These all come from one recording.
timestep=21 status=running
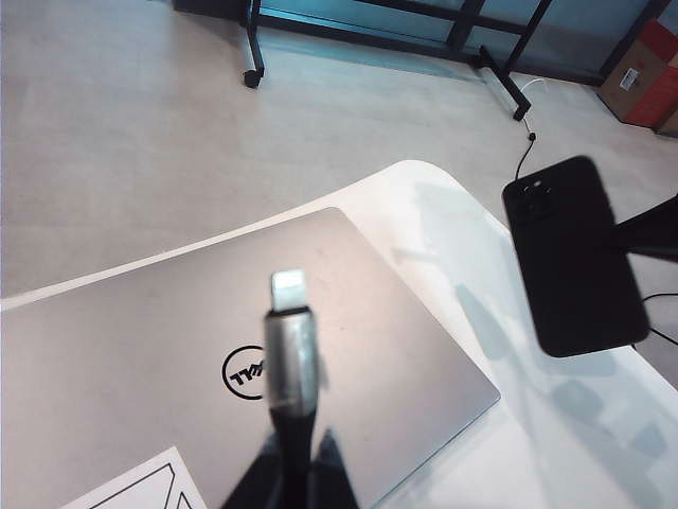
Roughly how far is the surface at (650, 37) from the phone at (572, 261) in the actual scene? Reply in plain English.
Straight-line distance, the surface at (650, 37) to the phone at (572, 261): 275 cm.
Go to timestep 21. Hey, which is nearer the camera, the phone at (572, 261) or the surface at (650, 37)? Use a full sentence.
In the comparison between the phone at (572, 261) and the surface at (650, 37), the closer to the camera is the phone at (572, 261).
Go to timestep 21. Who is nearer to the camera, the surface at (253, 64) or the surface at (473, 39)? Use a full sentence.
Between the surface at (253, 64) and the surface at (473, 39), the one that comes first in depth is the surface at (253, 64).
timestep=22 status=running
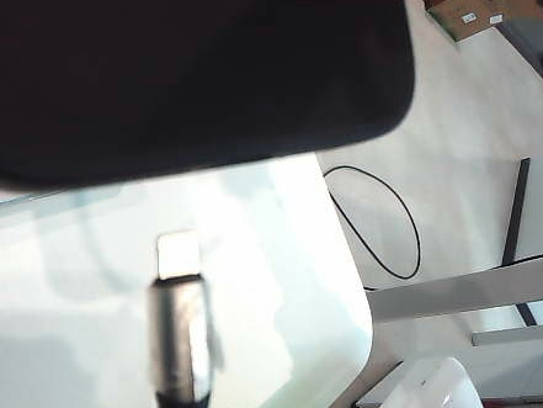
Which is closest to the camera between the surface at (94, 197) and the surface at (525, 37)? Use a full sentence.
Of the surface at (94, 197) and the surface at (525, 37), nearest the camera position is the surface at (94, 197).
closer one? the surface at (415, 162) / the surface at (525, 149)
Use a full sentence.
Of the surface at (415, 162) and the surface at (525, 149), nearest the camera position is the surface at (415, 162).
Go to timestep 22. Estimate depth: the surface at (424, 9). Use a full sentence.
The z-distance from the camera to the surface at (424, 9) is 275 cm.
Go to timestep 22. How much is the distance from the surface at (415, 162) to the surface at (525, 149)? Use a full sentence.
The 3D distance between the surface at (415, 162) and the surface at (525, 149) comes to 163 cm.
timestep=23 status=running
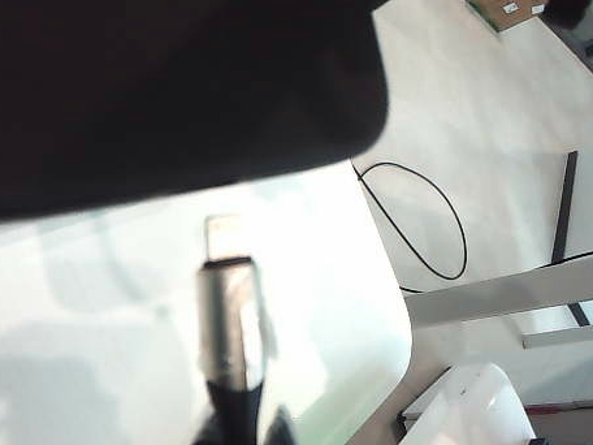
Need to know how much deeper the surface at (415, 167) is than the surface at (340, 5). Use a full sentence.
The surface at (415, 167) sits deeper in the scene than the surface at (340, 5), by 183 cm.
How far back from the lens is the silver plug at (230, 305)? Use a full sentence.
Along the camera's viewing axis, the silver plug at (230, 305) is 9 cm out.
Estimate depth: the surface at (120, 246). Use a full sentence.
The surface at (120, 246) lies at roughly 29 cm from the camera.
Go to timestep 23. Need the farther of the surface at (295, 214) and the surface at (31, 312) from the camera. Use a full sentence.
Seen from the camera, of the surface at (295, 214) and the surface at (31, 312) the further one is the surface at (295, 214).
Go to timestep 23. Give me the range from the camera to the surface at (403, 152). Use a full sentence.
From where the picture was taken, the surface at (403, 152) is about 191 cm away.
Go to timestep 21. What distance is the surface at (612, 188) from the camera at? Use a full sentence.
From the lens, the surface at (612, 188) is about 210 cm away.
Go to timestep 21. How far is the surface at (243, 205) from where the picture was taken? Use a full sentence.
The camera is separated from the surface at (243, 205) by 140 cm.
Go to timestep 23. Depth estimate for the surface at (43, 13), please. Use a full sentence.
The distance between the lens and the surface at (43, 13) is 8 cm.
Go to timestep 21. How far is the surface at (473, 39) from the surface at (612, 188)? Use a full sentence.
Between the surface at (473, 39) and the surface at (612, 188), the distance is 102 cm.
